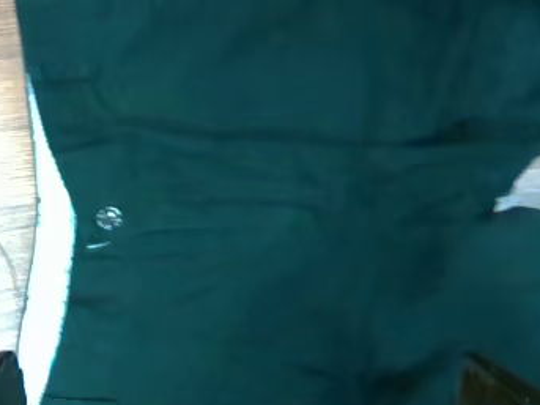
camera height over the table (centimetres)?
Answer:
36.8 centimetres.
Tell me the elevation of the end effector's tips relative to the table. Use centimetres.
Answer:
27.2 centimetres.
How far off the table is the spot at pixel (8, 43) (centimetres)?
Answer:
0.0 centimetres.
